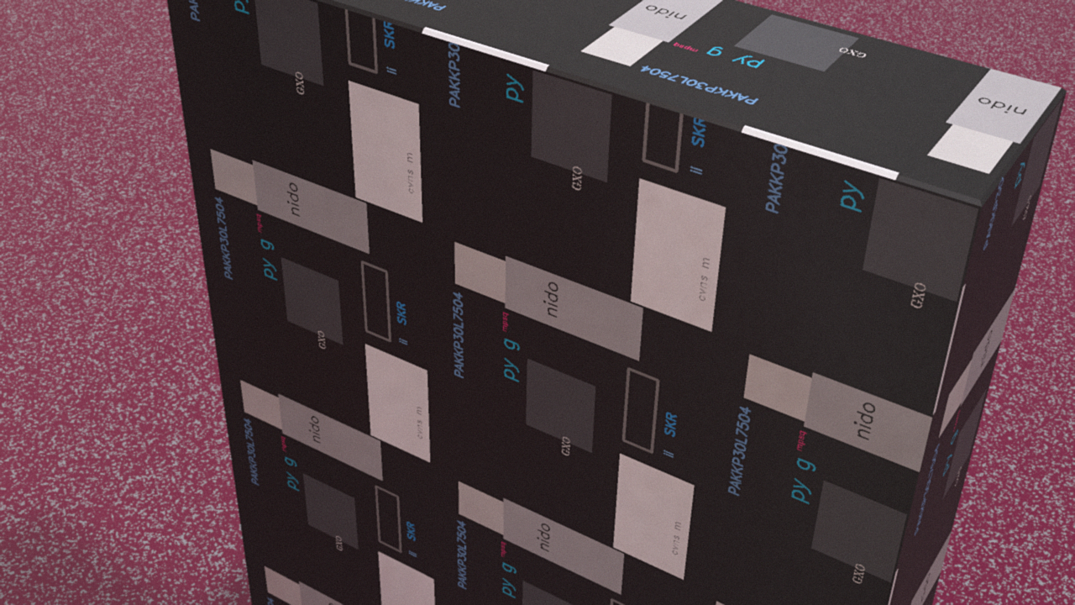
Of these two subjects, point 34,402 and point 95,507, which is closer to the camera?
point 95,507

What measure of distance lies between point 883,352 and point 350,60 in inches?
5.43

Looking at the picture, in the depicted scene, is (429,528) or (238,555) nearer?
(429,528)

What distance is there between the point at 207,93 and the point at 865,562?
198 mm

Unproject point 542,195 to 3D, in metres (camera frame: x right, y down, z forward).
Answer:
(0.001, -0.024, 0.326)

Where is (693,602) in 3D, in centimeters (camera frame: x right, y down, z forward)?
(3.9, 7.5, 36.7)

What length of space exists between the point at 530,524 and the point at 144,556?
24.0 centimetres

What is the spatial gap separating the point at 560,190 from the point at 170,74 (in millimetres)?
626

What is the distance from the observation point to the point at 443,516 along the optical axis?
407 millimetres

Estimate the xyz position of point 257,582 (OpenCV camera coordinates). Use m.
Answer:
(-0.093, 0.093, 0.482)

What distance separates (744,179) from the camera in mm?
294

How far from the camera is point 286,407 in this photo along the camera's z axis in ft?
1.385

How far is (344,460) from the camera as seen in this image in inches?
16.52

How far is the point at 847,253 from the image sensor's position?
28.9 cm

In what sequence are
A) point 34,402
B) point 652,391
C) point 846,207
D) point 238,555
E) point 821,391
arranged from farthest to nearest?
point 34,402
point 238,555
point 652,391
point 821,391
point 846,207

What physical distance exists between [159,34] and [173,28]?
23.57 inches

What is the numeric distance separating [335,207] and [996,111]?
6.34 inches

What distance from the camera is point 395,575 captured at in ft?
1.427

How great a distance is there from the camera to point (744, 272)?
0.306 metres

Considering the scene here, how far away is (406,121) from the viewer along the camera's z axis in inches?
13.31

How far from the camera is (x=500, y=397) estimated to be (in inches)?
14.51

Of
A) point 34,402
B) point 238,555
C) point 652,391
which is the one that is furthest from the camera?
point 34,402

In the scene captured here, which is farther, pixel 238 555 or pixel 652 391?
pixel 238 555
